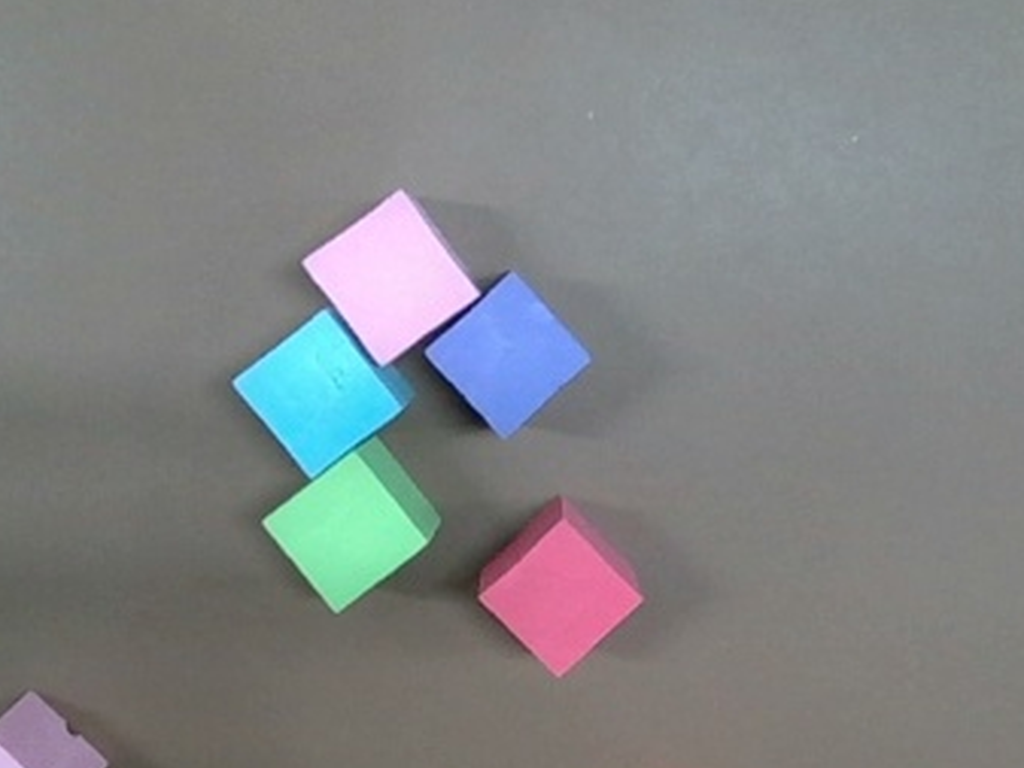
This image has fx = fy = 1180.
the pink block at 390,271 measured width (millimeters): 60
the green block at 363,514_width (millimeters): 74
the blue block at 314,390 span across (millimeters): 58
